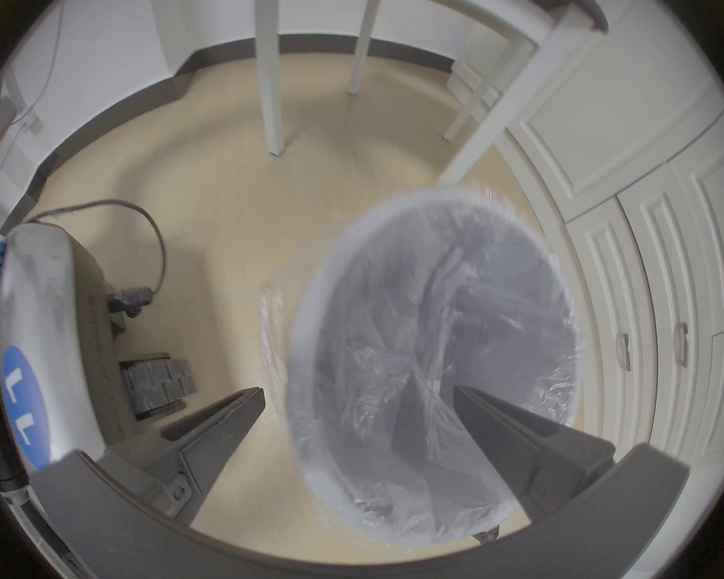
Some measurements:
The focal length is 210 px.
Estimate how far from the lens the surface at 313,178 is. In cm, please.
38.0 centimeters
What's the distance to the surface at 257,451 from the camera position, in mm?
246 millimeters
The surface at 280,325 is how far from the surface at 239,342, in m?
0.072 meters
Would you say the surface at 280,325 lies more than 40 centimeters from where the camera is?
no
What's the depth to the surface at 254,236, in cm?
32.7 centimeters
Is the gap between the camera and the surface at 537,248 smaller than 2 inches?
no
